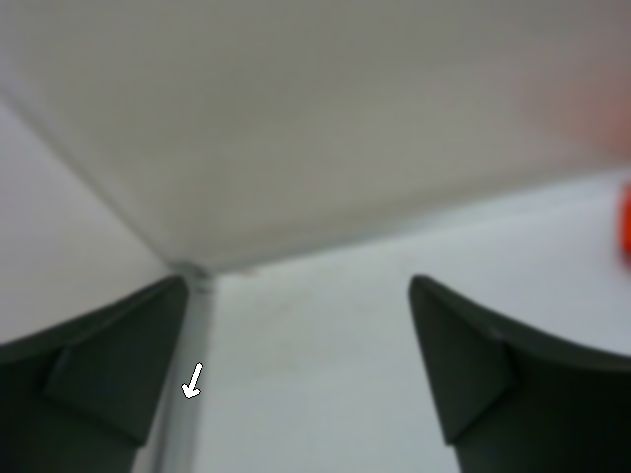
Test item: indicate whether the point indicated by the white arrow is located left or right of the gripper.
left
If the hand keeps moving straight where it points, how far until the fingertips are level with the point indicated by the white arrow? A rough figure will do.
~8 centimeters
